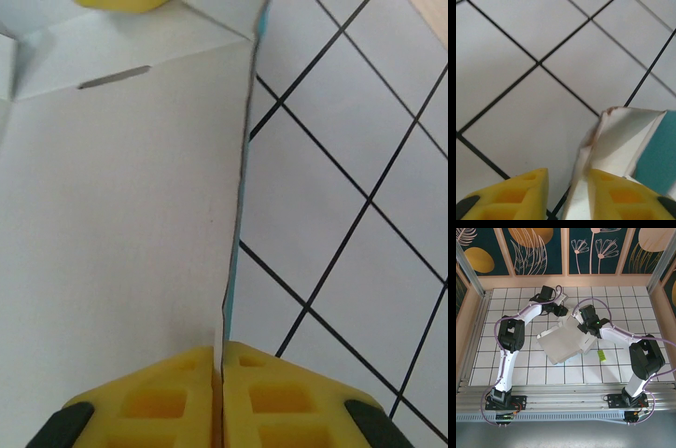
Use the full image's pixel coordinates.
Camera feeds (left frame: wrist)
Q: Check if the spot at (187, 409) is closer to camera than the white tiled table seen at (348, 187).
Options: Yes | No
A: Yes
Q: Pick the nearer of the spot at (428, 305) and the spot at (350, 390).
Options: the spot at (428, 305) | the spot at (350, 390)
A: the spot at (350, 390)
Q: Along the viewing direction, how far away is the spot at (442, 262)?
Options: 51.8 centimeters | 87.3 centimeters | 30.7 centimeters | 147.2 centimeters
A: 30.7 centimeters
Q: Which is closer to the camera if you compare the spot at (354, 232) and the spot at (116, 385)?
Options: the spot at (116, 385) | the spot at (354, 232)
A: the spot at (116, 385)
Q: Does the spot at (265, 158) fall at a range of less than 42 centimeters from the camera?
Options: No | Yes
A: Yes
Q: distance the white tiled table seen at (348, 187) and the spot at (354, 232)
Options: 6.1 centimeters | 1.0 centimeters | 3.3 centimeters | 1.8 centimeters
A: 3.3 centimeters
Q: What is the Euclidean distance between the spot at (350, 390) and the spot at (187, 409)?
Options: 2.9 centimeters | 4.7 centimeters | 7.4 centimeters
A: 2.9 centimeters
